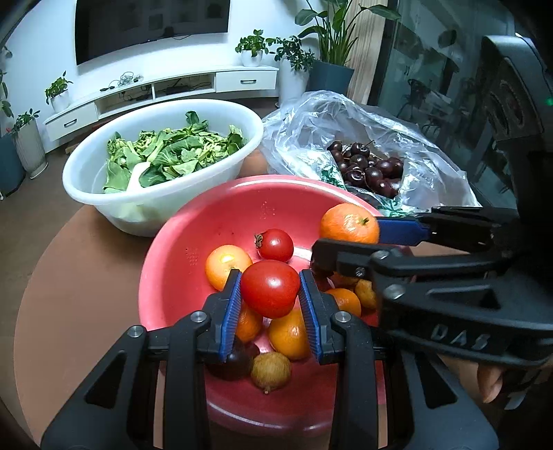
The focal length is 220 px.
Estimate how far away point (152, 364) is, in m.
0.061
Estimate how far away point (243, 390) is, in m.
0.101
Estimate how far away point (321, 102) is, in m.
0.224
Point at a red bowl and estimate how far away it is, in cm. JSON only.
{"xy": [173, 277], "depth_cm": 13.2}
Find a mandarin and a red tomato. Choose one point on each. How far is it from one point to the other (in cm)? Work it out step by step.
Mandarin: pixel (349, 223), depth ≈ 12.7 cm
Red tomato: pixel (270, 288), depth ≈ 11.0 cm
Difference across the image ≈ 5.9 cm
Depth difference = 12.7 - 11.0 = 1.7 cm
Total distance = √(difference across the image² + depth difference²) = √(5.9² + 1.7²) = 6.1 cm
